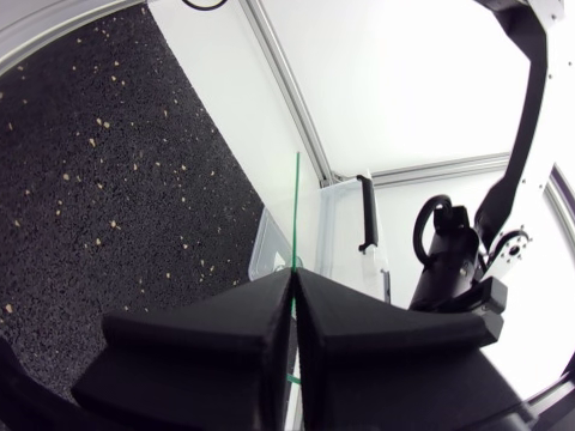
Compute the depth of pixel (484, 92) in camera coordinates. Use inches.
~21.9 inches.

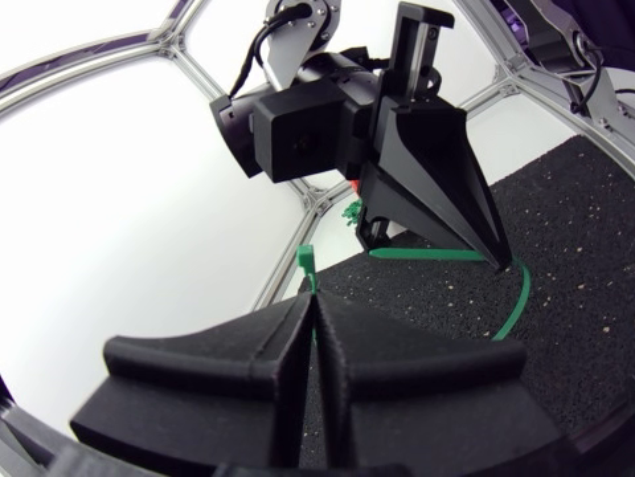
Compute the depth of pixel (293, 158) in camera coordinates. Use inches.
~6.3 inches.

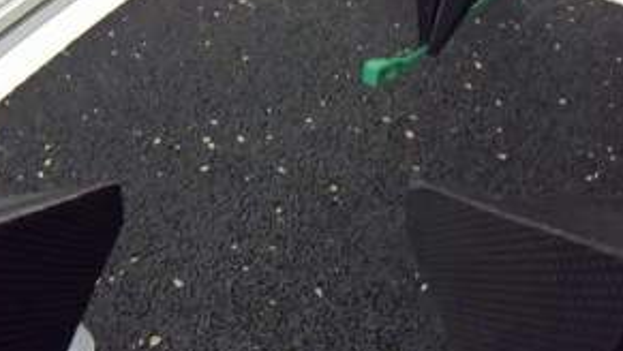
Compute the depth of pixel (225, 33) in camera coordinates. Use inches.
~15.3 inches.

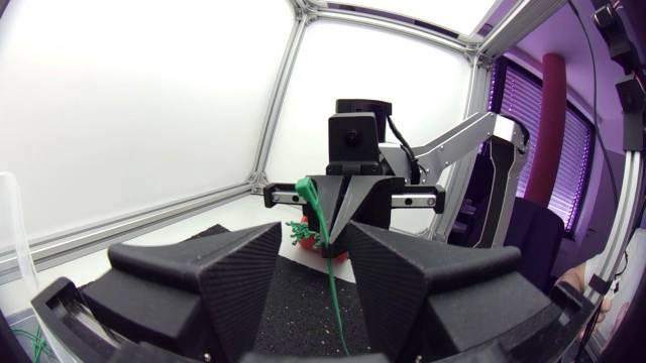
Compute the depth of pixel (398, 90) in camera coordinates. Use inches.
~29.8 inches.

